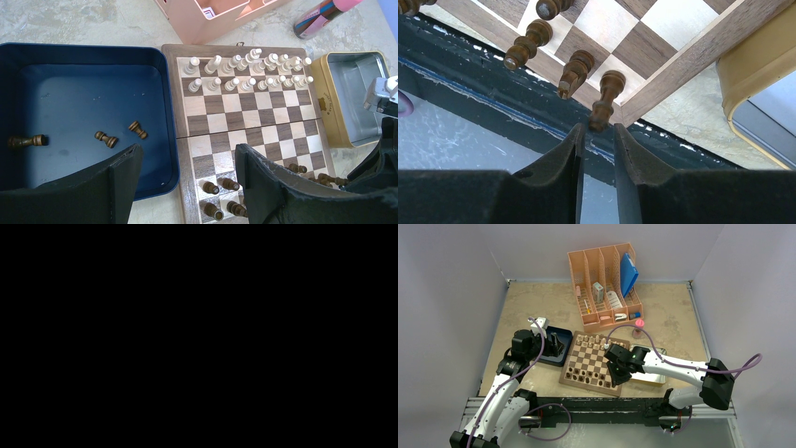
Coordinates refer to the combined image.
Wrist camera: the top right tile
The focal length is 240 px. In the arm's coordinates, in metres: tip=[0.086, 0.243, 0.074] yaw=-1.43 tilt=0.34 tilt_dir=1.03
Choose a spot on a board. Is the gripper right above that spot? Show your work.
Board: pixel (707, 48)
Spot straight below the gripper: (614, 88)
Error right in the picture ~ 0.055 m
Error up in the picture ~ 0.041 m
Picture right, in the arm's axes = (cos(yaw), sin(yaw)) = (cos(-1.43), sin(-1.43)) = (0.140, -0.990)
Picture up, in the arm's axes = (-sin(yaw), cos(yaw)) = (0.990, 0.140)
Move = error right * picture right + error up * picture up = 0.055 * (0.140, -0.990) + 0.041 * (0.990, 0.140) = (0.048, -0.049) m
Target = tip + move = (0.086, 0.243) + (0.048, -0.049) = (0.134, 0.194) m
Distance to move = sqrt(0.048**2 + (-0.049)**2) = 0.069 m
Lined up (within 0.02 m)? 0.069 >= 0.02, so no
